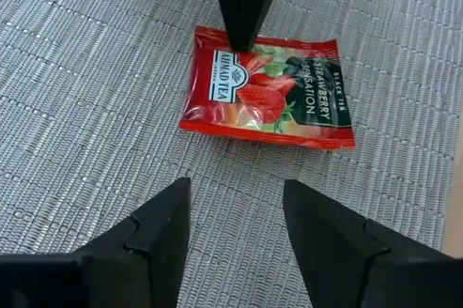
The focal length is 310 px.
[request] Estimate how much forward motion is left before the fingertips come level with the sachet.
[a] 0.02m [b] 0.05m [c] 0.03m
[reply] b
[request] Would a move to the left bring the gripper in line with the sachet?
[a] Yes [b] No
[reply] b
